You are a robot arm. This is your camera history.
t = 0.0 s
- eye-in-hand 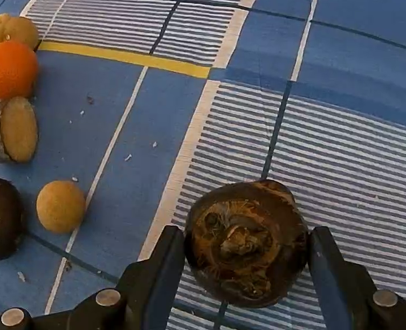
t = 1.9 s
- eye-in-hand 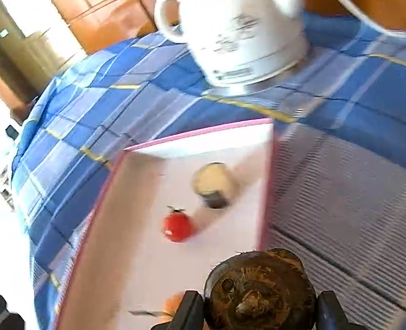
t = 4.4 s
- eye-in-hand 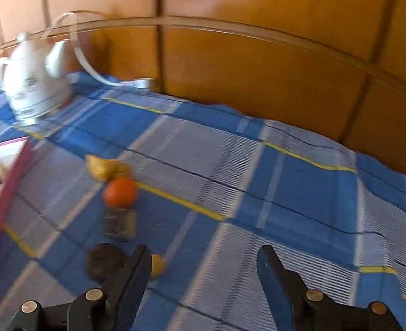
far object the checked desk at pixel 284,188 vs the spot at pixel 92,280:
checked desk at pixel 284,188
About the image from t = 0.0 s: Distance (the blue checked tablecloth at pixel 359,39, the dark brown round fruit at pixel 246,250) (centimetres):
12.6
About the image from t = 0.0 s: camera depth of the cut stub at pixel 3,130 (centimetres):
14.3
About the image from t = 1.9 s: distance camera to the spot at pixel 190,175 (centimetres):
31.5
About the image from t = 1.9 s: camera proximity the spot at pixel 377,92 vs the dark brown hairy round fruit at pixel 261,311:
dark brown hairy round fruit at pixel 261,311
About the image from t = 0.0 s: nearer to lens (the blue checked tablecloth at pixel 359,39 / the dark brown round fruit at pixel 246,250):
dark brown round fruit
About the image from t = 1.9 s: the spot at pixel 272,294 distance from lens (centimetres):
10.3
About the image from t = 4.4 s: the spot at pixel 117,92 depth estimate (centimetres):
47.2
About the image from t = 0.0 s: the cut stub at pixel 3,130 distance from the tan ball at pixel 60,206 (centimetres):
5.0
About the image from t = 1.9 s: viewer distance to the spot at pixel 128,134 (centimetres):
42.6
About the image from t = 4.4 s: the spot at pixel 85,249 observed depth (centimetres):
22.1
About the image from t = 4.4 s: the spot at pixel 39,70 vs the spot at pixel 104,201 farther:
spot at pixel 39,70
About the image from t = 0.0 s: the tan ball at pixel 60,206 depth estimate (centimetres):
13.6
